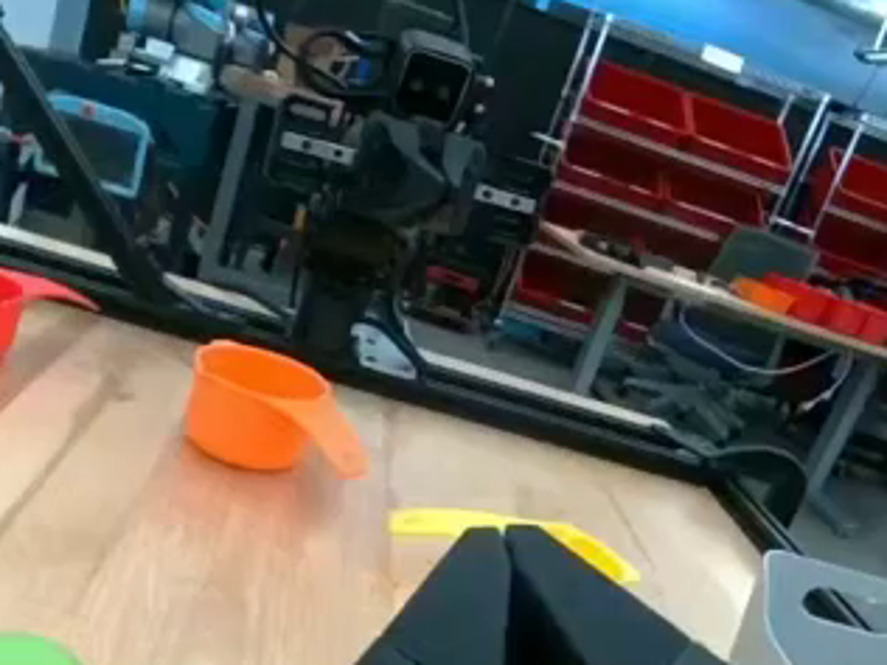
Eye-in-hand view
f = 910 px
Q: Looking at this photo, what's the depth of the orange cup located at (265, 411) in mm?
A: Its depth is about 521 mm.
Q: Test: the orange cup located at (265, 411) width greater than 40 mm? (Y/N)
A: Y
